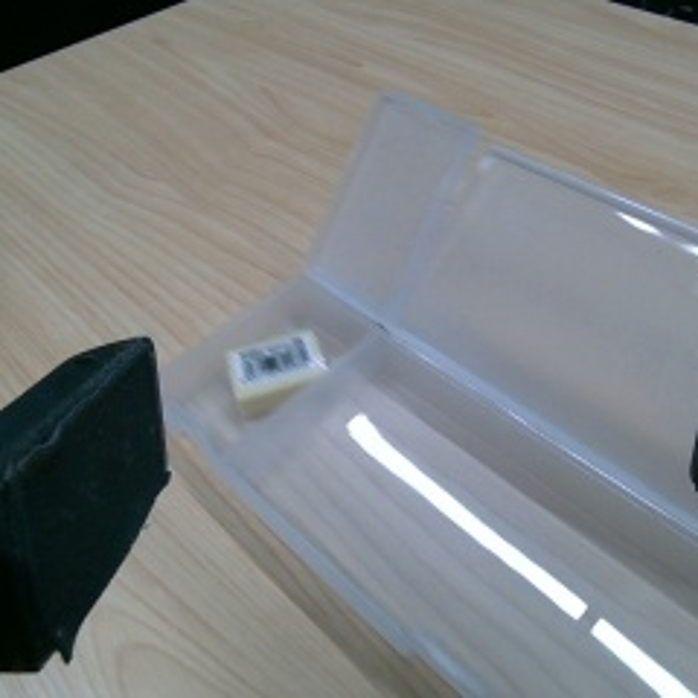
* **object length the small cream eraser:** 3.2 centimeters.
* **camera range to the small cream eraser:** 21.8 centimeters.
